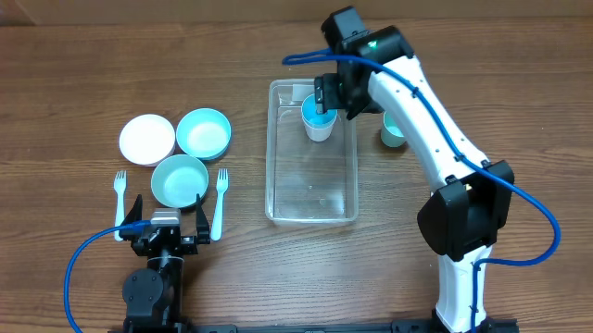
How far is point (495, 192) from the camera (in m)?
0.521
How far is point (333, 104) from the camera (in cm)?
73.9
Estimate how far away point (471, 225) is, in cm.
52.5
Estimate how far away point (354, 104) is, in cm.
72.6
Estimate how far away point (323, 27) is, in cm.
66.7
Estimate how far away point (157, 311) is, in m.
0.599
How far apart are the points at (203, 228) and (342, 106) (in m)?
0.317
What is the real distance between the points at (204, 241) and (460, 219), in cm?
44.3
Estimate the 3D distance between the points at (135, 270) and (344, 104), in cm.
42.7
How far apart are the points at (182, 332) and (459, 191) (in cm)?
45.9
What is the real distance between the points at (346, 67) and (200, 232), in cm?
36.8
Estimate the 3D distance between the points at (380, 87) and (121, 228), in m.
0.460
